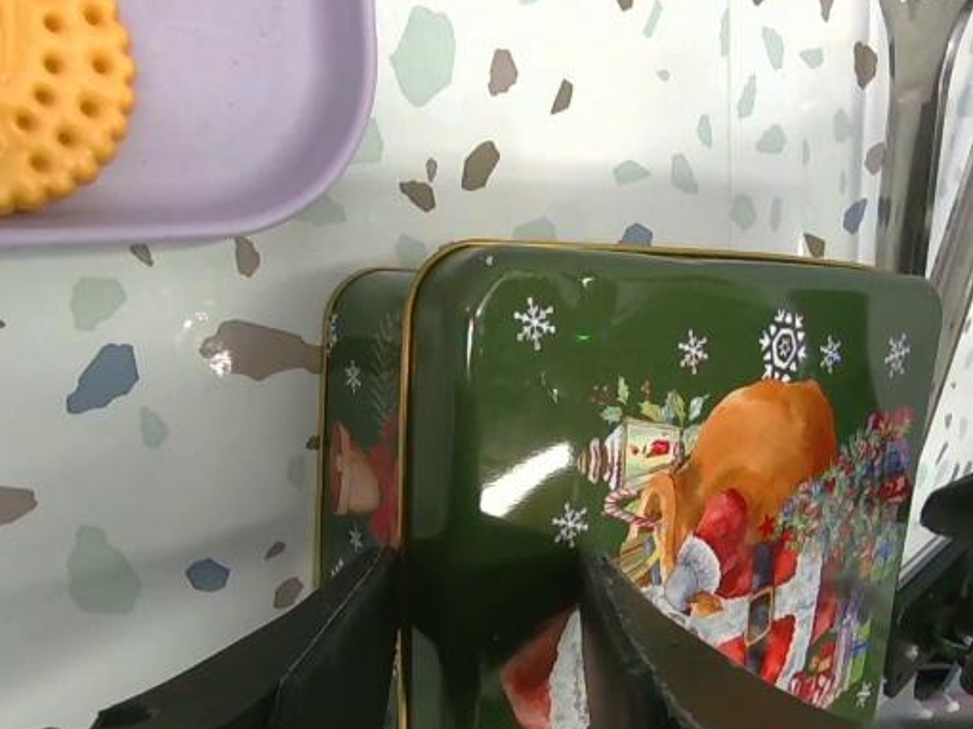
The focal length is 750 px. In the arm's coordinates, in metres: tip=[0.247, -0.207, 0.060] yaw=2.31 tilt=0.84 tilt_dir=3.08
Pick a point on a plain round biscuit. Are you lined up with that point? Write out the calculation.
Plain round biscuit: pixel (16, 62)
Spot straight below the gripper: (486, 563)
Offset right in the picture ~ -0.062 m
Offset up in the picture ~ 0.088 m
Picture right, in the arm's axes = (cos(yaw), sin(yaw)) = (cos(2.31), sin(2.31)) = (-0.674, 0.739)
Picture up, in the arm's axes = (-sin(yaw), cos(yaw)) = (-0.739, -0.674)
Move = offset right * picture right + offset up * picture up = -0.062 * (-0.674, 0.739) + 0.088 * (-0.739, -0.674) = (-0.023, -0.105) m
Target = tip + move = (0.247, -0.207) + (-0.023, -0.105) = (0.224, -0.312) m
Distance to move = sqrt((-0.023)**2 + (-0.105)**2) = 0.107 m
Lined up (within 0.02 m)? 0.107 >= 0.02, so no
